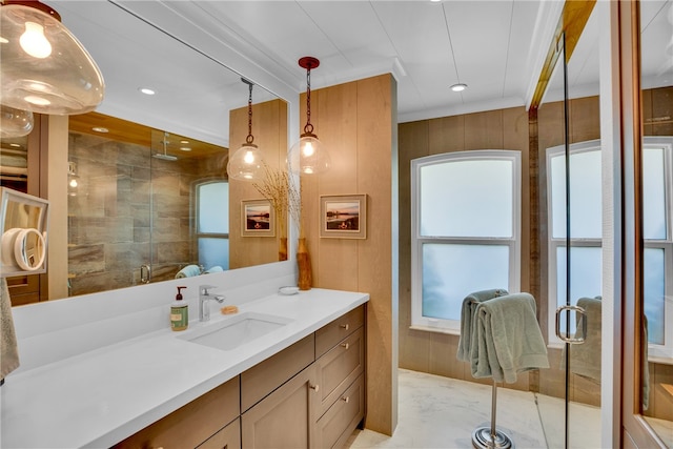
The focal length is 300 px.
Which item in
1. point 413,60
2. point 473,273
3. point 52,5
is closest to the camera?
point 52,5

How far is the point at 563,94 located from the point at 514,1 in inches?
21.0

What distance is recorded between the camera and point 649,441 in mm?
741

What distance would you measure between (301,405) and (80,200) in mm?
1311

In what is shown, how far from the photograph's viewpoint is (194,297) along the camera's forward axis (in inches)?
63.7

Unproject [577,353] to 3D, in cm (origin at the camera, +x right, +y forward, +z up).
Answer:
(107, 136, -57)

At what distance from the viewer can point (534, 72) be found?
2117mm

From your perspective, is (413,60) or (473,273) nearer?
(413,60)

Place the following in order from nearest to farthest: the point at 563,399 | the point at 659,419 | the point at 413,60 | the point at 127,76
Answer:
the point at 659,419 < the point at 127,76 < the point at 563,399 < the point at 413,60

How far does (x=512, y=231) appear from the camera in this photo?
2.71m

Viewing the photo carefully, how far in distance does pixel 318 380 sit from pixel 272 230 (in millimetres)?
1054

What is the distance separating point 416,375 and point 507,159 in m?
2.18

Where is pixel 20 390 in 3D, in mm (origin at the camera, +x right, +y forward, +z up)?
(-952, 919, -501)

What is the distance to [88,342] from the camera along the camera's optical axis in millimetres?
1189

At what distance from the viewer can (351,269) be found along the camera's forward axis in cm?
226

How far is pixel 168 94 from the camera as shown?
1.53 metres

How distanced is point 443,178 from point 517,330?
4.99 ft

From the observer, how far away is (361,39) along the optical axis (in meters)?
1.83

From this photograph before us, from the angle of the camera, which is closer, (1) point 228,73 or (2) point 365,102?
(1) point 228,73

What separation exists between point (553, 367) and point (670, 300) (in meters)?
1.41

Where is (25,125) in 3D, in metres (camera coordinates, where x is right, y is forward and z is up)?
(-1.01, 0.99, 0.32)

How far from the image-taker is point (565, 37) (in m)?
1.49

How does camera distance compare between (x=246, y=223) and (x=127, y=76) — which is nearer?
(x=127, y=76)
